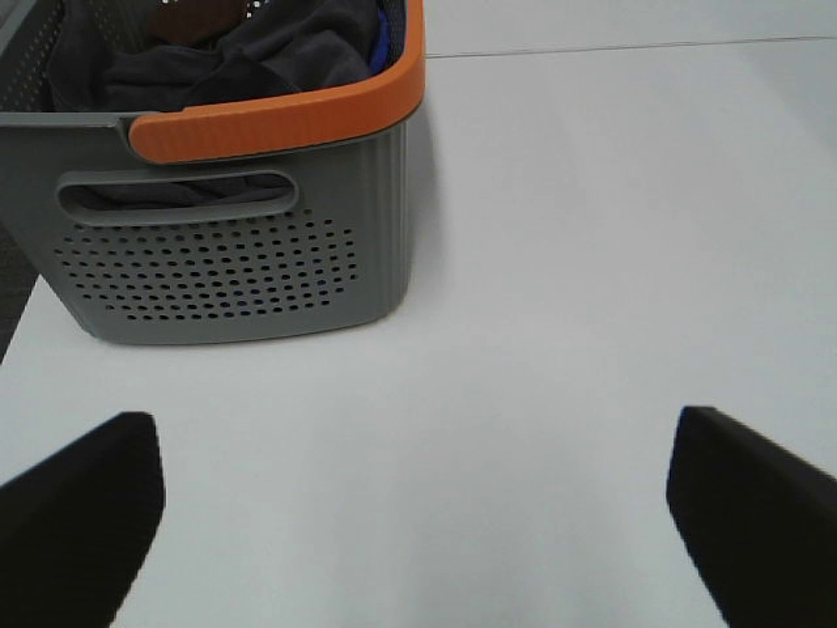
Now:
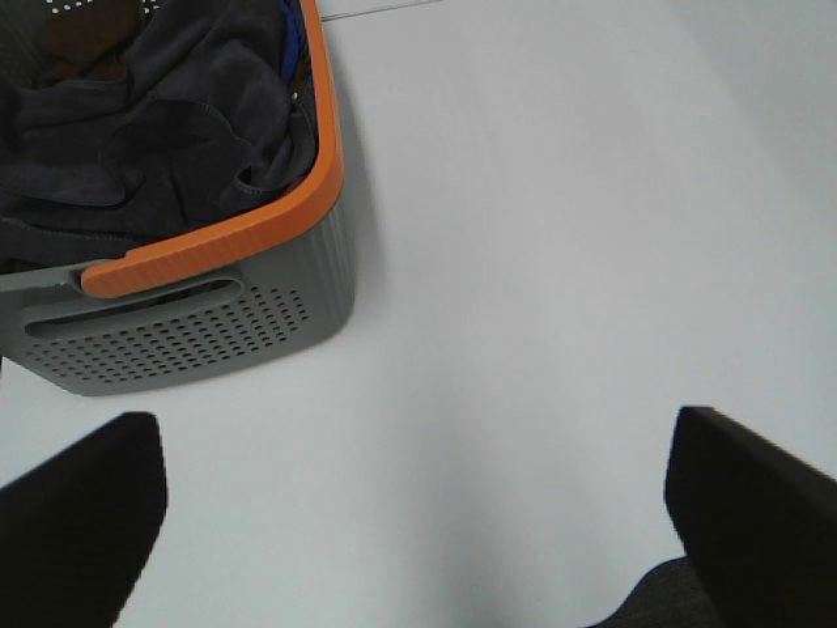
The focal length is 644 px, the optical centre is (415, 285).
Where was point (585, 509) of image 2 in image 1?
[656, 547]
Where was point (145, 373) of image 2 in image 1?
[172, 313]
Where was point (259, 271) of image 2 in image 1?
[316, 185]
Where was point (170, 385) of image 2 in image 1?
[195, 343]
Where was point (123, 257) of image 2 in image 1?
[180, 111]
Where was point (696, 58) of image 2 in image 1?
[792, 122]
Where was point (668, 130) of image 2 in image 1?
[763, 179]
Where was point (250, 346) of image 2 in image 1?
[290, 301]
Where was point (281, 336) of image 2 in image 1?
[325, 298]
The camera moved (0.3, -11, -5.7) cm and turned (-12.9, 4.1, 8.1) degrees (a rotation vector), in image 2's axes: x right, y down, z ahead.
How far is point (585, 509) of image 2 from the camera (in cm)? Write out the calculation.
In image 1: (656, 547)
Lens distortion: small
Corrected for the turn = (656, 547) rotated by (12.9, -4.1, -8.1) degrees = (615, 356)
Shift in y = 356 - 509 = -153 px
Pixels from centre = 356 - 285 = 71 px
Depth = (focal length · move down - pixels from centre · move ahead) / shift = (644 · (-11) - 71 · (-5.7)) / (-153) = (-7084 - (-404.7)) / (-153) = -6679.3 / (-153) = 43.7 cm
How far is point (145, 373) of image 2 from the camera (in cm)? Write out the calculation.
In image 1: (172, 313)
Lens distortion: small
Corrected for the turn = (172, 313) rotated by (12.9, -4.1, -8.1) degrees = (111, 205)
Shift in y = 205 - 373 = -168 px
Pixels from centre = 205 - 285 = -80 px
Depth = (focal length · move down - pixels from centre · move ahead) / shift = (644 · (-11) - (-80) · (-5.7)) / (-168) = (-7084 - 456) / (-168) = -7540 / (-168) = 44.9 cm
